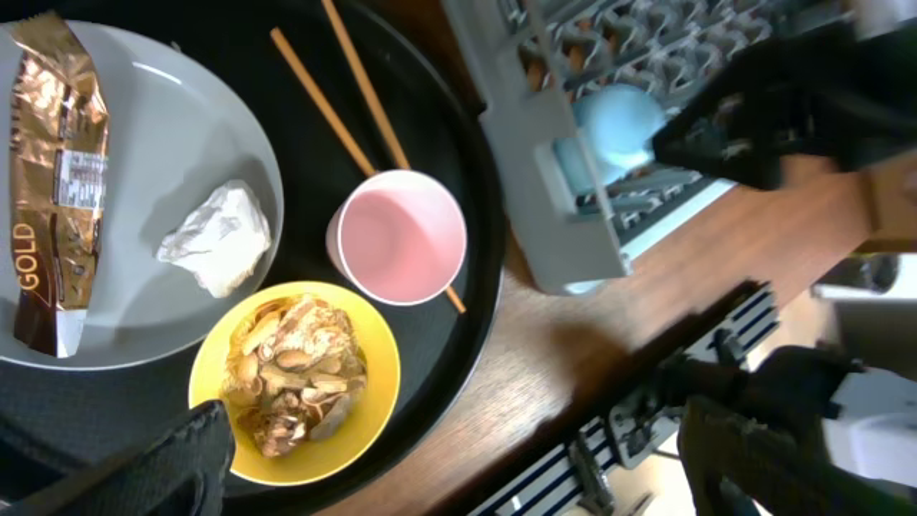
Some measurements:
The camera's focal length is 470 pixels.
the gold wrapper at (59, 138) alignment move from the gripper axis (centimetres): 21 left, 2 up
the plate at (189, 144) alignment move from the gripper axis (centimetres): 17 left, 1 up
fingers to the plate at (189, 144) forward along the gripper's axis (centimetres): 22
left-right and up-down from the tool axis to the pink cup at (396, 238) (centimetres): 4 left, 5 down
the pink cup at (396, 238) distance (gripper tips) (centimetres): 22
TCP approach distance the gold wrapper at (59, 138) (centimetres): 17
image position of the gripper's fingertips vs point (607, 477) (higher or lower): higher
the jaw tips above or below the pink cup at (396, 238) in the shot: below
